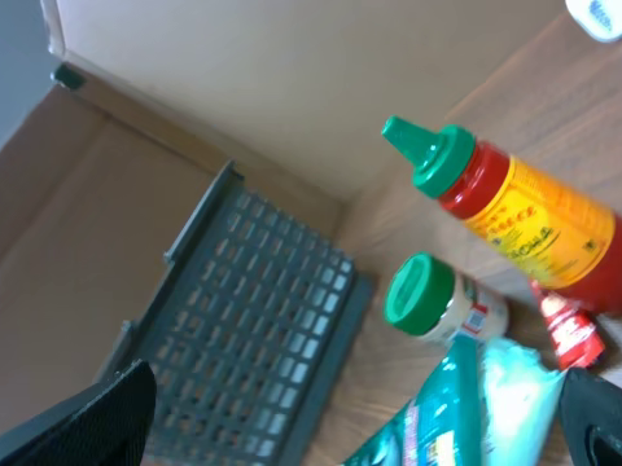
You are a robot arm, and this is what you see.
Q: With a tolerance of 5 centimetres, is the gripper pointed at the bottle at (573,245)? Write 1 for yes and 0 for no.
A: 0
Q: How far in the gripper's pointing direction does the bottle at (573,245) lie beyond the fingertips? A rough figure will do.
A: Roughly 13 centimetres ahead of the tips.
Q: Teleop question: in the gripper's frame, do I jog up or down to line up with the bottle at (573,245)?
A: Go down.
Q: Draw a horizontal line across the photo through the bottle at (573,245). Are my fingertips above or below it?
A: The fingertips appear below the bottle at (573,245) in the photo.
